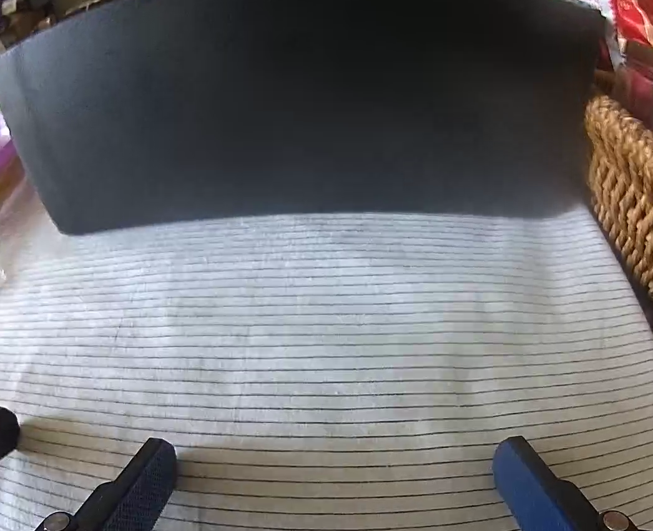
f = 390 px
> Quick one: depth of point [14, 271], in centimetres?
19 cm
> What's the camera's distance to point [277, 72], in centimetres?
14 cm
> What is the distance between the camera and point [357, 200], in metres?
0.19 m
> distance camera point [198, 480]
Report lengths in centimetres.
11 cm
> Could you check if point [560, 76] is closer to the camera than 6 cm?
No
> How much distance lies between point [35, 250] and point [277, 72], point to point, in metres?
0.19 m
